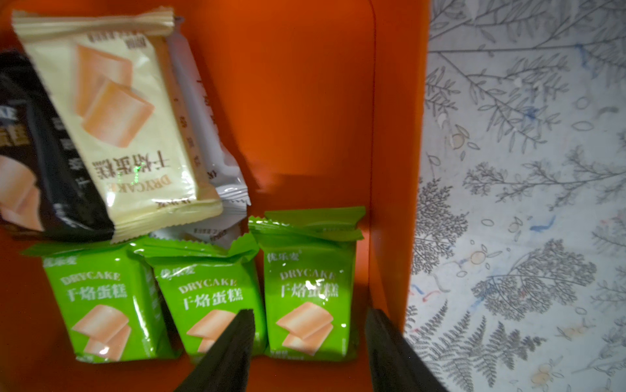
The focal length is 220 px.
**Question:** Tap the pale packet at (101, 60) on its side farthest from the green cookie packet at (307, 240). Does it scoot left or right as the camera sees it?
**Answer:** Right.

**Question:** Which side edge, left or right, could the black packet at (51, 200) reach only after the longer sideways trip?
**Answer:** Right.

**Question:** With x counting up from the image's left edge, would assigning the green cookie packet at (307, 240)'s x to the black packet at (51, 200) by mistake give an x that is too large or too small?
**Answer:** Too large.

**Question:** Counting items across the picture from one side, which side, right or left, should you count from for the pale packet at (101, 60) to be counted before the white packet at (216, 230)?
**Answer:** Left.

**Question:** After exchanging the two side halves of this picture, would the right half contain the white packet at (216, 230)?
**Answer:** Yes.

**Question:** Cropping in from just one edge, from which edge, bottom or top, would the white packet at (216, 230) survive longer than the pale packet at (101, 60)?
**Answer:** Top.

